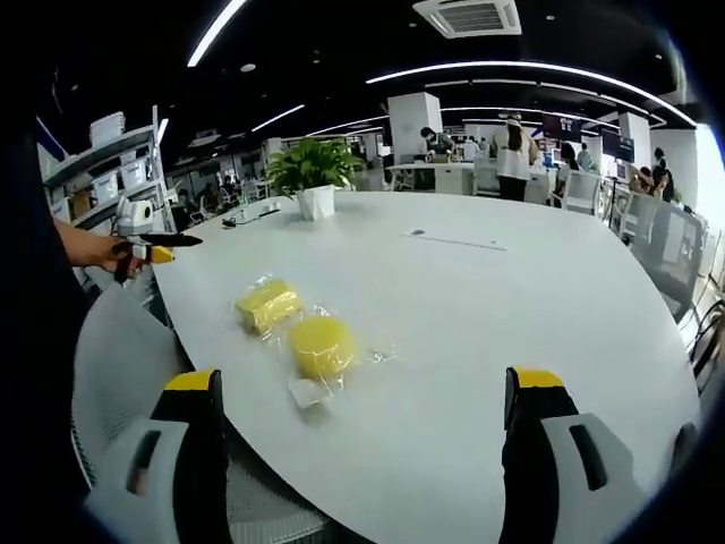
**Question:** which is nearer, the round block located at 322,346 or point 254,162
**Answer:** round block located at 322,346

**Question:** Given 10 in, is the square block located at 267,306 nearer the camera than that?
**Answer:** No.

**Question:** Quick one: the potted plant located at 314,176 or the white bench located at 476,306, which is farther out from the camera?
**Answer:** potted plant

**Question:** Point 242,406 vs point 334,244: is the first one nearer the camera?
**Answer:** Yes.

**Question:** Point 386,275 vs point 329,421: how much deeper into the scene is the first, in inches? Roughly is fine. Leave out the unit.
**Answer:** 10

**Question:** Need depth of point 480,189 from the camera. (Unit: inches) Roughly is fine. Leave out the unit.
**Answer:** 116

